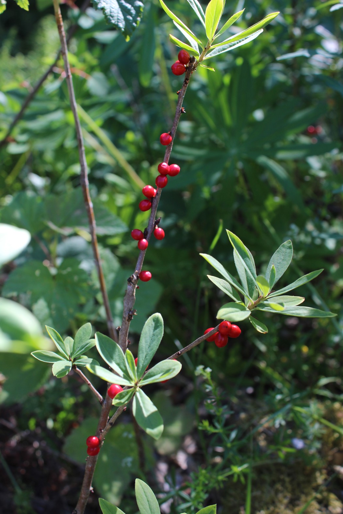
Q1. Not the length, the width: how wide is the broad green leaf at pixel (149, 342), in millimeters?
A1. 14

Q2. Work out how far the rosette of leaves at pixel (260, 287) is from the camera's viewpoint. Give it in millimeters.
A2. 344

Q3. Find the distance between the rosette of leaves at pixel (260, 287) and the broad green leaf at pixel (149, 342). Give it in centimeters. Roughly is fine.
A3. 9

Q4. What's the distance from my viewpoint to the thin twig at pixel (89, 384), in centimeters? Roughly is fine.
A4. 39

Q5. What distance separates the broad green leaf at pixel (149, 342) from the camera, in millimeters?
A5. 366

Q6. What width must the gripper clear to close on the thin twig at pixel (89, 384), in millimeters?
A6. 3

